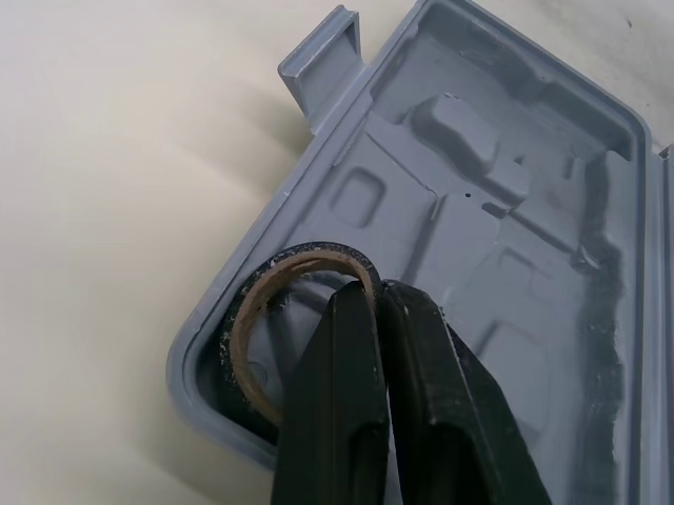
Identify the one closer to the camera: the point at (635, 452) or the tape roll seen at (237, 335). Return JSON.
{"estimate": "tape roll seen at (237, 335)"}
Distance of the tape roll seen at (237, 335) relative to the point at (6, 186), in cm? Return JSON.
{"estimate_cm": 7.6}
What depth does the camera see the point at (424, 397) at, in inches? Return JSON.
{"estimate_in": 2.4}
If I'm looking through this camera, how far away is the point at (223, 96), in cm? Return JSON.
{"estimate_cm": 14.1}
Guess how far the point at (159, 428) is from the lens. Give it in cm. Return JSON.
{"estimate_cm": 9.2}
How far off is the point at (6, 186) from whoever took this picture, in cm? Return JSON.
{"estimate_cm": 10.6}
